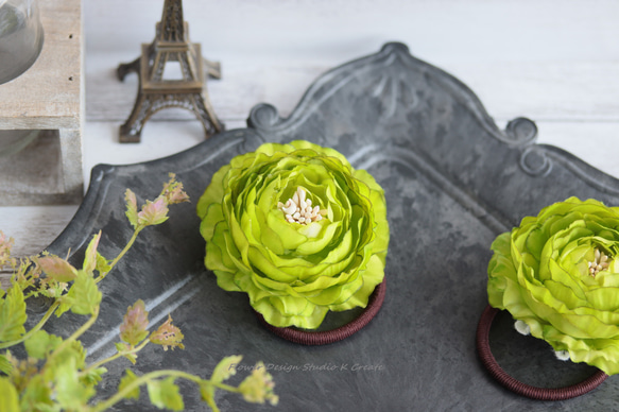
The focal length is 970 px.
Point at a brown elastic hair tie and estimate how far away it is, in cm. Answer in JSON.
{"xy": [517, 383], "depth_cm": 32.6}
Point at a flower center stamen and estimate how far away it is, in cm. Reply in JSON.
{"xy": [301, 208], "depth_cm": 31.9}
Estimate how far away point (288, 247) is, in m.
0.314
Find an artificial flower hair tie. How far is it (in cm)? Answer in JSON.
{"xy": [298, 238], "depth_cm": 31.1}
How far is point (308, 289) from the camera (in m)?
0.312
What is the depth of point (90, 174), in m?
0.355
